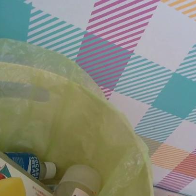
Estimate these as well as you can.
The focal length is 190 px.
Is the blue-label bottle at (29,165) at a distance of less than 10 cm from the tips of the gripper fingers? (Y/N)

N

